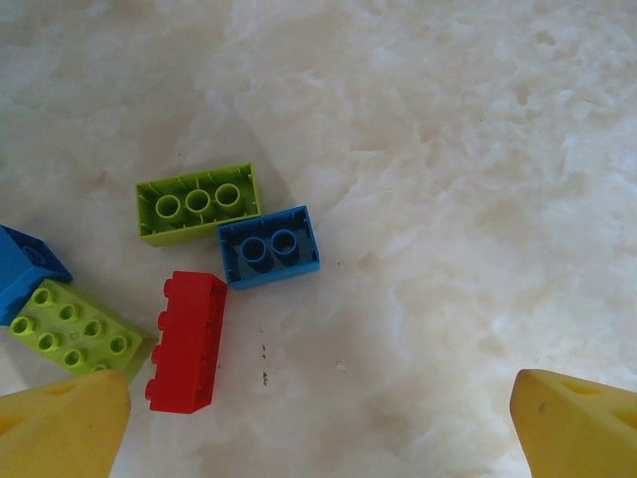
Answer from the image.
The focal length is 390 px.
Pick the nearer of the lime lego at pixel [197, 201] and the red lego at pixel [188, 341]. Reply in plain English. It's the red lego.
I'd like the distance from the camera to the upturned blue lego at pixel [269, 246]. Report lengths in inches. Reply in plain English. Approximately 8.3 inches.
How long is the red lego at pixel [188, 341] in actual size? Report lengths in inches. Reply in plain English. Around 2.5 inches long.
